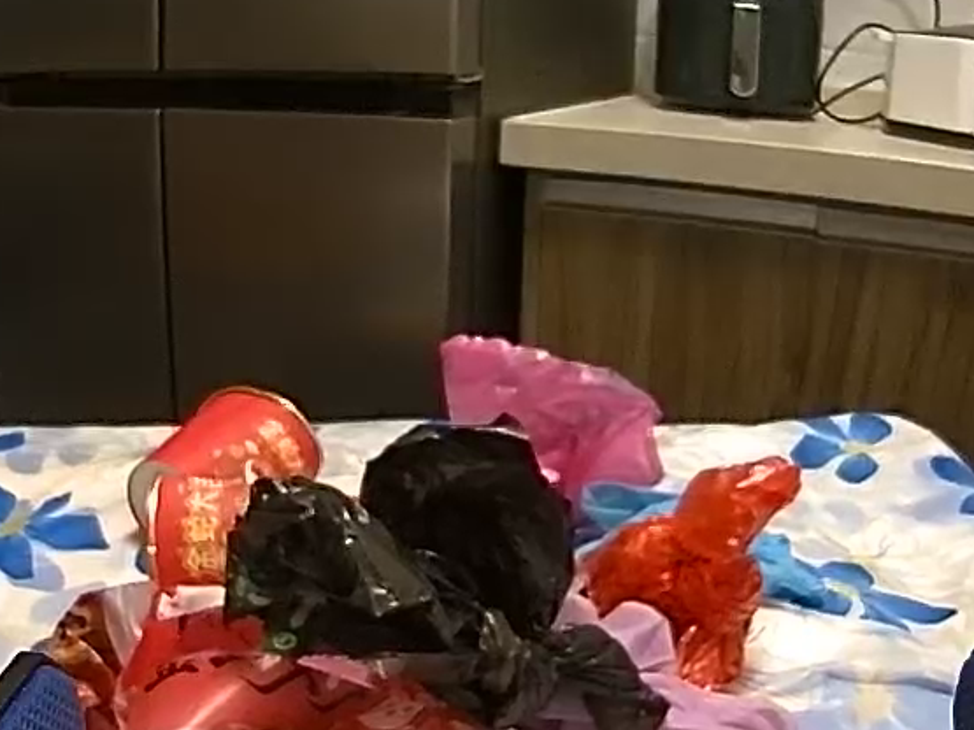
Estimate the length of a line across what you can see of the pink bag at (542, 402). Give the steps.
Real size: about 12.6 cm
Edges: (458, 337), (651, 485)
Size in pixels = sqrt((651 - 458)^2 + (485 - 337)^2) = 243 px
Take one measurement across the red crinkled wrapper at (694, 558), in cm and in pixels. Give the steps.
Real size: about 6.0 cm
Edges: (613, 534), (761, 578)
Size in pixels = sqrt((761 - 613)^2 + (578 - 534)^2) = 154 px
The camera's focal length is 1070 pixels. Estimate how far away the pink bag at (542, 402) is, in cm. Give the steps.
Distance from the camera = focal length * real size / size in pixels = 1070 * 12.6 / 243 = 55.5 cm
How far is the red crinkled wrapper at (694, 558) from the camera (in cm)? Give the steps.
Distance from the camera = focal length * real size / size in pixels = 1070 * 6.0 / 154 = 41.7 cm
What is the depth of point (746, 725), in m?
0.350
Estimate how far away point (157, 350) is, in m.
1.233
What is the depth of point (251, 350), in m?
1.181
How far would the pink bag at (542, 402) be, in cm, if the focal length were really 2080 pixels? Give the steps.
Distance from the camera = focal length * real size / size in pixels = 2080 * 12.6 / 243 = 107.9 cm
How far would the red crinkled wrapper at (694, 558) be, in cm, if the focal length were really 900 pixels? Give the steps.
Distance from the camera = focal length * real size / size in pixels = 900 * 6.0 / 154 = 35.1 cm
